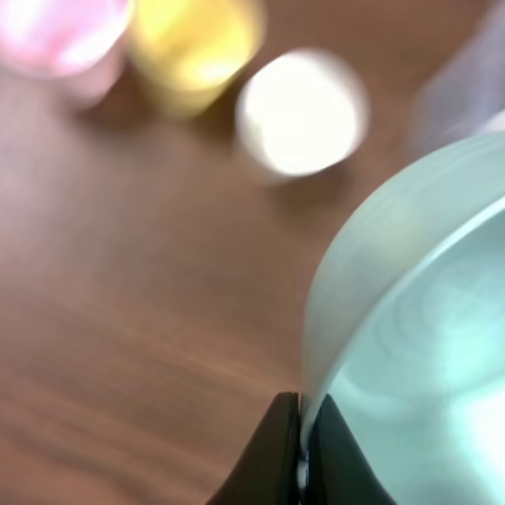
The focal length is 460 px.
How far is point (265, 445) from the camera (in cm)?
6.9
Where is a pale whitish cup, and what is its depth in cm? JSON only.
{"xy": [302, 110], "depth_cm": 31.6}
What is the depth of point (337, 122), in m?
0.314
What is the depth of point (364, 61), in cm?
40.4
